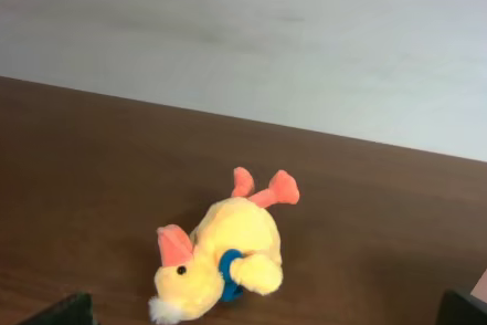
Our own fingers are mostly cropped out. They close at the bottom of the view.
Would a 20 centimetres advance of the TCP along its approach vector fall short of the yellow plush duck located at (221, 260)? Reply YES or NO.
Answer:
NO
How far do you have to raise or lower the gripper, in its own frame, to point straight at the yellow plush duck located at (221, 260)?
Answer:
down: 9.8 centimetres
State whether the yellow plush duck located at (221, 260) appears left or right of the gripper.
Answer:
left
